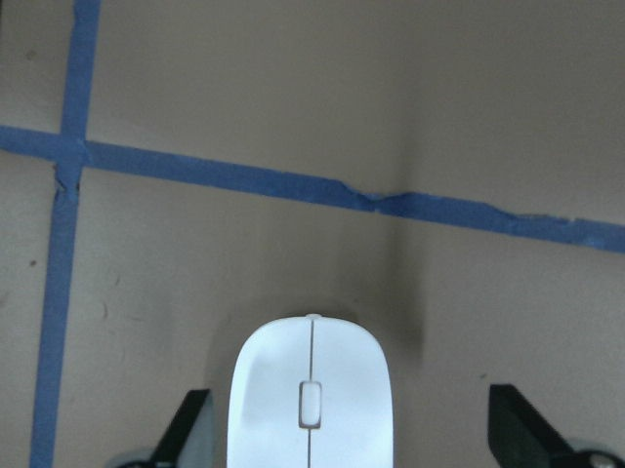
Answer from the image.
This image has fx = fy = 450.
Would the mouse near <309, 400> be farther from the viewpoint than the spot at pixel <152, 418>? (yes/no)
no
